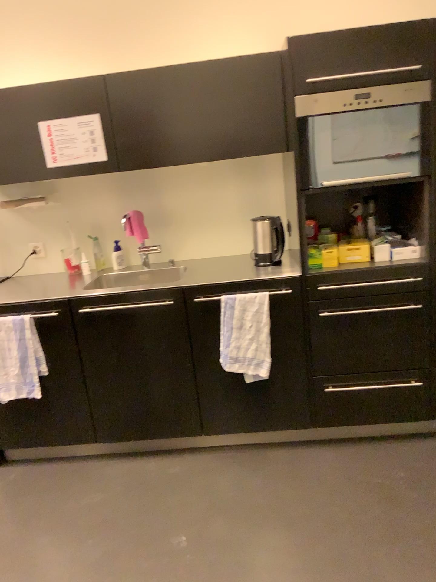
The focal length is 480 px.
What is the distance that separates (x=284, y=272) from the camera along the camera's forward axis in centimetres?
232

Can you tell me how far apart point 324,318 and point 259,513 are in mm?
890

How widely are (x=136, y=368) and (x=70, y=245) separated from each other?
0.94m

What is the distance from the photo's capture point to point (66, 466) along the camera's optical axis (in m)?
2.47

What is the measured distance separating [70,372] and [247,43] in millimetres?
1909

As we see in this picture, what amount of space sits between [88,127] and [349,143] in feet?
4.02

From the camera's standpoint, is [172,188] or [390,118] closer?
[390,118]

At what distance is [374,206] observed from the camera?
2.53 meters

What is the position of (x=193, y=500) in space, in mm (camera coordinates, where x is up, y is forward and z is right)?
(-948, 2121, -106)

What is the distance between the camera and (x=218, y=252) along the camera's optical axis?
281cm

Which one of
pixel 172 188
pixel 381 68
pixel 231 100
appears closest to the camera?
pixel 381 68

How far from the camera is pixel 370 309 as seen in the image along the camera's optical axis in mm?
2209

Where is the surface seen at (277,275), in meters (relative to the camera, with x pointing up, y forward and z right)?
(0.05, 2.28, 0.28)

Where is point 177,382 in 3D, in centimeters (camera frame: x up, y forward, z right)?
(-48, 237, -20)

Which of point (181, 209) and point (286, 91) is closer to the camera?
point (286, 91)

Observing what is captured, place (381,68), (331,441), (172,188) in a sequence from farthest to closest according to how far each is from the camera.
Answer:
1. (172,188)
2. (331,441)
3. (381,68)

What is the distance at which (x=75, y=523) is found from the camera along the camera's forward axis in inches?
81.0

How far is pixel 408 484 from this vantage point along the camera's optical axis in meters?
2.07

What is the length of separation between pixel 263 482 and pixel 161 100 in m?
1.83

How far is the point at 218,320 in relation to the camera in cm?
226

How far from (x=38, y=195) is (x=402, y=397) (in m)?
2.24

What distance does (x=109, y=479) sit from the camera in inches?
91.5

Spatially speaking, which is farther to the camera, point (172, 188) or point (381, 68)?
point (172, 188)
